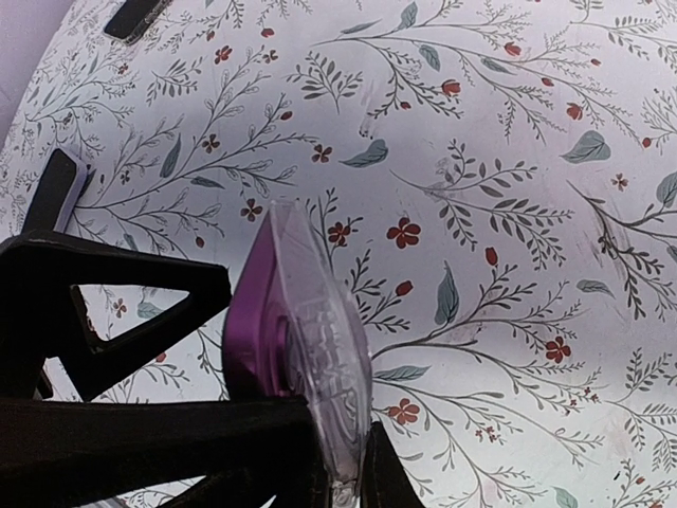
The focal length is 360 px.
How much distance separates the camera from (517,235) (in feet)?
0.571

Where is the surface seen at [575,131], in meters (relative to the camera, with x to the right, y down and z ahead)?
(0.137, -0.070, 0.171)

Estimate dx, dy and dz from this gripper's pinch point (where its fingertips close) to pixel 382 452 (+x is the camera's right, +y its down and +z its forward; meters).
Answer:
(0.008, -0.007, -0.021)

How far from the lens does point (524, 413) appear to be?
161 millimetres

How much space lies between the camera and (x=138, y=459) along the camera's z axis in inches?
1.63

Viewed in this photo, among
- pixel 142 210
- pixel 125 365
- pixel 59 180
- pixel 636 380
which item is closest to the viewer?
pixel 125 365

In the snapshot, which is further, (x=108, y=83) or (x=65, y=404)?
(x=108, y=83)

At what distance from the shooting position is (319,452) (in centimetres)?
6.8

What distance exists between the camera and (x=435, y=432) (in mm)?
172

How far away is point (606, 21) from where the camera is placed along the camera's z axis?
0.169 metres

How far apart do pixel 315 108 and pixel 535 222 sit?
0.146 meters

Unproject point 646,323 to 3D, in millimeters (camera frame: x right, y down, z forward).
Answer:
(171, 39, 147)

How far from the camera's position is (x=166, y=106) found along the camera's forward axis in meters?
0.250

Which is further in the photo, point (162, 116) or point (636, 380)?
point (162, 116)

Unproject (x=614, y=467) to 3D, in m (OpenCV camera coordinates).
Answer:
(0.158, 0.123, 0.140)

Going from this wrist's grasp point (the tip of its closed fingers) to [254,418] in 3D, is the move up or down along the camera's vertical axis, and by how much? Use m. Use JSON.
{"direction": "up", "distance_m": 0.024}

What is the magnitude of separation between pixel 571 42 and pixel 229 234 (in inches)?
10.16

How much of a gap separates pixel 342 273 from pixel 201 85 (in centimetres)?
18.2

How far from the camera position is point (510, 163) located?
17.9cm

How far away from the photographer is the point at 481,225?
180mm

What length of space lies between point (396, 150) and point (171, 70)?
0.678 feet

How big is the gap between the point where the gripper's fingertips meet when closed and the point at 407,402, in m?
0.095

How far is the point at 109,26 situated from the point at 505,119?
39.7 cm

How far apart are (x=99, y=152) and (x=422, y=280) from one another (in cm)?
29.0

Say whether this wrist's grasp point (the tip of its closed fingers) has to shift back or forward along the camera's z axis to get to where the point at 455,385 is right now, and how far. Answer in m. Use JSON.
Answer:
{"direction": "forward", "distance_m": 0.079}

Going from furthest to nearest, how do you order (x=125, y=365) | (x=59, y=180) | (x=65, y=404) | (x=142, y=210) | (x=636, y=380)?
1. (x=59, y=180)
2. (x=142, y=210)
3. (x=636, y=380)
4. (x=125, y=365)
5. (x=65, y=404)

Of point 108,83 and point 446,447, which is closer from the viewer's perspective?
point 446,447
